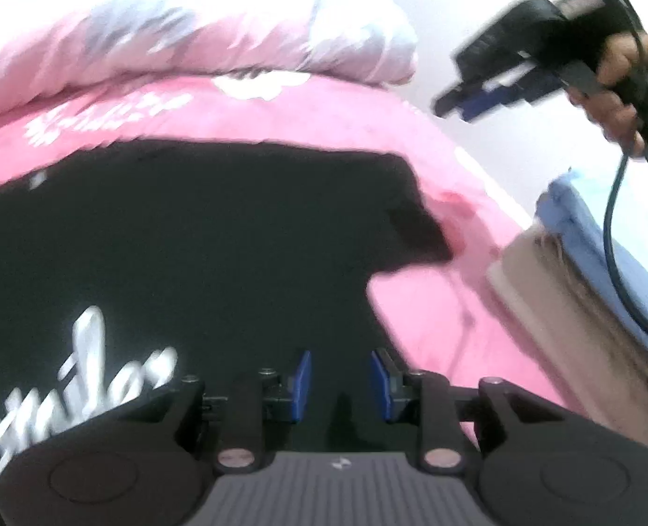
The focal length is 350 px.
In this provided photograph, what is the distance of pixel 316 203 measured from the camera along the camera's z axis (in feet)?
0.97

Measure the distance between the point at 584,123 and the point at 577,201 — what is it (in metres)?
0.94

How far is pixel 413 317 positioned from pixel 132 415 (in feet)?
0.72

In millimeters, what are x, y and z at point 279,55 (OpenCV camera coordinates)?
(-67, -298, 434)

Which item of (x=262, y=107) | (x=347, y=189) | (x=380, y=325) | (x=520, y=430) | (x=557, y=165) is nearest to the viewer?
(x=520, y=430)

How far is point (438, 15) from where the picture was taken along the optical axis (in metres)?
1.12

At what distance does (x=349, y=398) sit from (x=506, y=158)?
120.0 cm

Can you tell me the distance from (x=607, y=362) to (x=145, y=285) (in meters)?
0.37

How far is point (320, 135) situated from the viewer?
0.40m

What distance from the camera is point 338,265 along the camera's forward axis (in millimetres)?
264

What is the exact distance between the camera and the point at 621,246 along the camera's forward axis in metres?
0.19

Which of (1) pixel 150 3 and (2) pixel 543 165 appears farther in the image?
(2) pixel 543 165

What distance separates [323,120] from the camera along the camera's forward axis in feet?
1.37

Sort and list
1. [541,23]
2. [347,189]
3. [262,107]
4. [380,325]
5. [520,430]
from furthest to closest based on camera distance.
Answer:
[262,107] → [347,189] → [380,325] → [541,23] → [520,430]

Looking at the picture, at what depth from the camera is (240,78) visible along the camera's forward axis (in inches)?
16.75

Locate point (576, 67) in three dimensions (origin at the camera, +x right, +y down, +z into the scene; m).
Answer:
(0.164, -0.131, 0.156)

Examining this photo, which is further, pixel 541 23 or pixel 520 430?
pixel 541 23

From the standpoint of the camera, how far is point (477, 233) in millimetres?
369

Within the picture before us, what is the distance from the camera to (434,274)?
292 mm

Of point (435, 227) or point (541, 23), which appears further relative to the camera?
point (435, 227)

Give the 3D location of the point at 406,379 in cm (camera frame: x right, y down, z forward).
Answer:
(2.6, 3.6, 10.3)

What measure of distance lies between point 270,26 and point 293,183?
0.27m

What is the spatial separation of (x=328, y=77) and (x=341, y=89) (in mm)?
39
